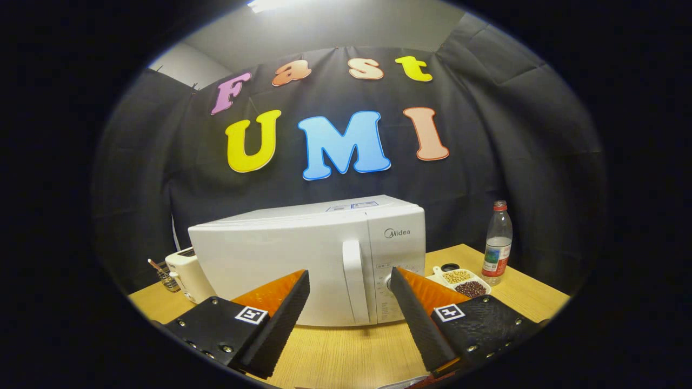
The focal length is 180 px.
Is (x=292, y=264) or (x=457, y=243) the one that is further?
(x=457, y=243)

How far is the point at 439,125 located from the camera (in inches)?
26.40

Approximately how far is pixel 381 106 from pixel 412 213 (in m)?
0.695

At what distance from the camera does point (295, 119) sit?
0.668m

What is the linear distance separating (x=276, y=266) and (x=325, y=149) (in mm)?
563

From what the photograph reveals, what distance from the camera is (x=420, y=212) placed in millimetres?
198

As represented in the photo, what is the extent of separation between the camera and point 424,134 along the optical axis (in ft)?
2.192

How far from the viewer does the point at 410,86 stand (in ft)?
2.253

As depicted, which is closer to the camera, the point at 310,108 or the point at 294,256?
the point at 294,256

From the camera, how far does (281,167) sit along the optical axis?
66.3 cm

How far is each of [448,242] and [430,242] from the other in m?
0.090

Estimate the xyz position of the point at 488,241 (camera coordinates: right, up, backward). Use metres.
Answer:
(0.284, -0.094, -0.275)

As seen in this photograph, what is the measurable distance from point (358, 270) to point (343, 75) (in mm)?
963

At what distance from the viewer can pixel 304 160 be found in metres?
0.665

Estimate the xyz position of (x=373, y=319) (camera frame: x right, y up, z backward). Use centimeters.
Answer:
(3.5, -21.2, -21.9)

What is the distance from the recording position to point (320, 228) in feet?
0.654

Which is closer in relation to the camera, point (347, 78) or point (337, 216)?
point (337, 216)

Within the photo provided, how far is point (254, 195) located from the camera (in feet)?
2.173

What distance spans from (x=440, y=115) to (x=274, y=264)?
2.967ft

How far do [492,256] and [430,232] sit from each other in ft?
1.277

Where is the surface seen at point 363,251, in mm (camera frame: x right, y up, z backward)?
(15, -67, -201)
